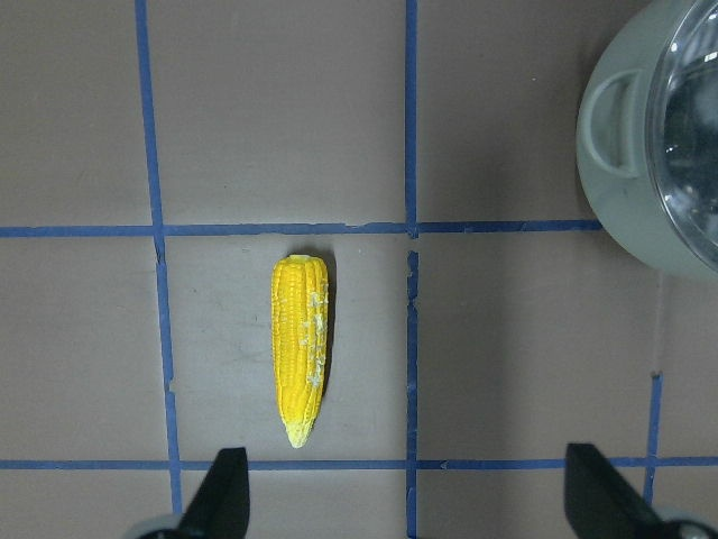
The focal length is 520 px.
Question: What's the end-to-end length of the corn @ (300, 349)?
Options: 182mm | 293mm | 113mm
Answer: 182mm

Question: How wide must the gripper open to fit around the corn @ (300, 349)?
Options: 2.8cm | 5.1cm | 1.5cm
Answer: 5.1cm

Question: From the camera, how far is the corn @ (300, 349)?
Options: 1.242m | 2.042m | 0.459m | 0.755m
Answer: 0.459m

